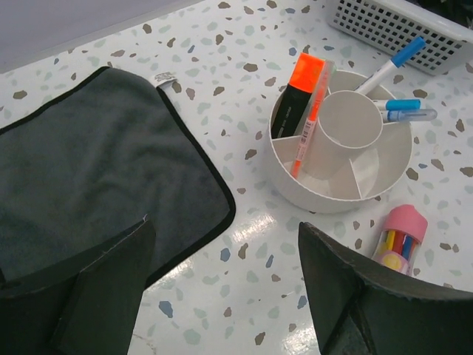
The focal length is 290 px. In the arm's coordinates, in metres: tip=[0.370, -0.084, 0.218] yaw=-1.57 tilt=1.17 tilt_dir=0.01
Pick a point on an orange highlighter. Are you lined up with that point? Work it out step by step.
Orange highlighter: at (327, 66)
Where the gripper would land if it went straight down: (234, 256)
Offset right in the picture: about 0.088 m
Offset up in the picture: about 0.159 m
Picture right, in the arm's axes = (cos(yaw), sin(yaw)) = (cos(-1.57), sin(-1.57)) = (0.001, -1.000)
Picture up, in the arm's axes = (-sin(yaw), cos(yaw)) = (1.000, 0.001)
Move = offset right * picture right + offset up * picture up = 0.088 * (0.001, -1.000) + 0.159 * (1.000, 0.001) = (0.159, -0.088) m
New position = tip + move = (0.370, -0.084) + (0.159, -0.088) = (0.529, -0.172) m
Distance to move = sqrt(0.159^2 + (-0.088)^2) = 0.182 m
Lined up (within 0.02 m)? 0.182 >= 0.02, so no
